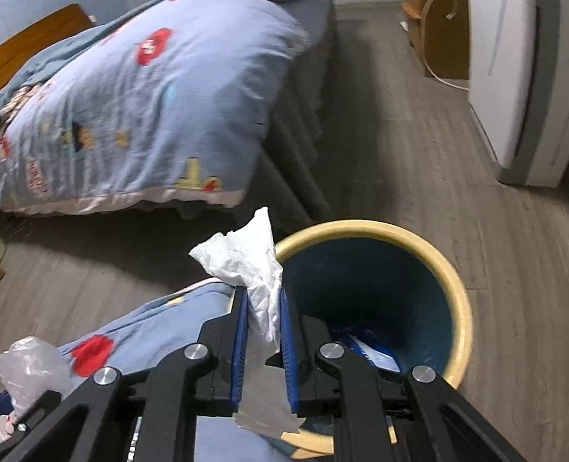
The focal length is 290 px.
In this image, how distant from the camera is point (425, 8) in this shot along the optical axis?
0.777 metres

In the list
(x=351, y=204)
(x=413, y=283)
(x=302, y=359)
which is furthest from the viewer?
(x=351, y=204)

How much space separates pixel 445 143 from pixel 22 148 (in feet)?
4.272

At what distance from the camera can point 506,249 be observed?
1.719 ft

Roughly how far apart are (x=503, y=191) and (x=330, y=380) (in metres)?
0.799

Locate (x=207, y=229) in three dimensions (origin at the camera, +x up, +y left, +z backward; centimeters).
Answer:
(0.3, 20.4, -76.5)

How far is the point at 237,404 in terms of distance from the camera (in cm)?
6.5

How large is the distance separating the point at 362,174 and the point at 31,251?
4.575 ft

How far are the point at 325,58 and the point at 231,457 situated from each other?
1145mm

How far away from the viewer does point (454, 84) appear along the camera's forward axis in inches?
37.55

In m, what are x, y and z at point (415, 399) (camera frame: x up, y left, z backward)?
(-0.043, -0.034, -0.060)

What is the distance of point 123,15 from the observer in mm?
507

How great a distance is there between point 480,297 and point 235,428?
19.98 inches

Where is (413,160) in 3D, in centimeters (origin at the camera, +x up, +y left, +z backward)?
(19.6, -36.4, -75.2)

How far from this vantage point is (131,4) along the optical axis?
2187 mm

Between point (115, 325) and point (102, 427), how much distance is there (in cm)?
38.1

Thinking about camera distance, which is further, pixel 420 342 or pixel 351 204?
pixel 351 204

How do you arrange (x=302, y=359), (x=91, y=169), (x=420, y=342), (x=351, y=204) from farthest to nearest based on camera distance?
(x=351, y=204)
(x=91, y=169)
(x=420, y=342)
(x=302, y=359)

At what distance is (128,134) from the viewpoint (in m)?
0.424

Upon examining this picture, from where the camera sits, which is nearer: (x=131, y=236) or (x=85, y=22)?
(x=131, y=236)

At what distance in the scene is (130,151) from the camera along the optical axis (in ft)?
1.443

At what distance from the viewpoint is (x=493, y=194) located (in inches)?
24.29

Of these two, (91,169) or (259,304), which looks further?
(91,169)
